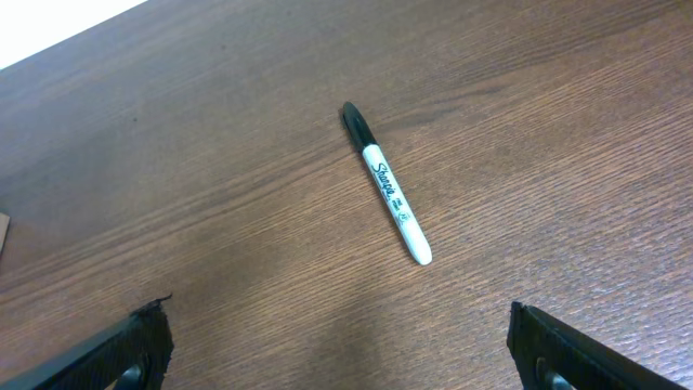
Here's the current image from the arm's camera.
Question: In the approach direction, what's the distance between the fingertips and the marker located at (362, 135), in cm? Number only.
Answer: 16.4

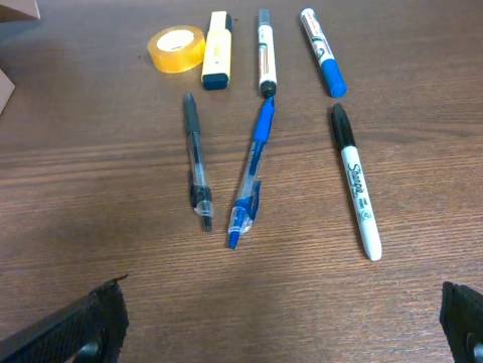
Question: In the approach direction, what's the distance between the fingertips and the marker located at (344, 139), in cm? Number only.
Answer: 16.9

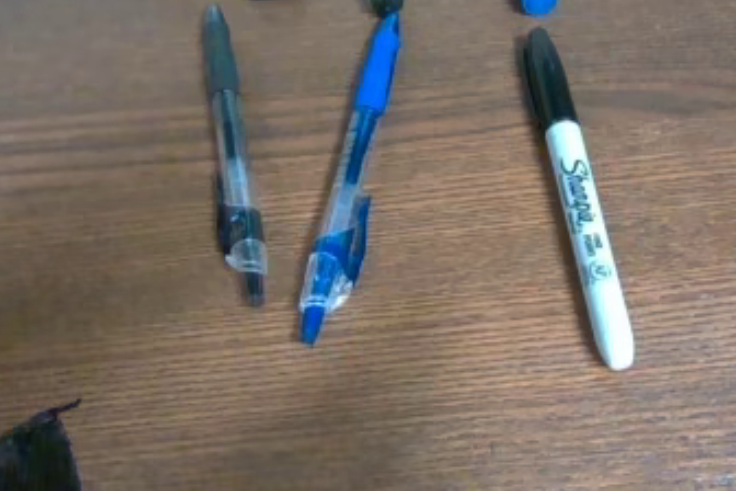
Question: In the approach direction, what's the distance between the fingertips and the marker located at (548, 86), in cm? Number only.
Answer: 17.8

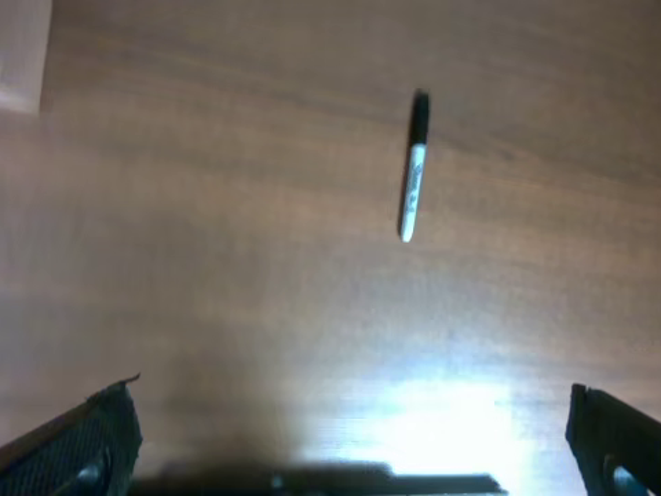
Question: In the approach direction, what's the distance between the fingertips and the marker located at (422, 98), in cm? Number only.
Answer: 36.7

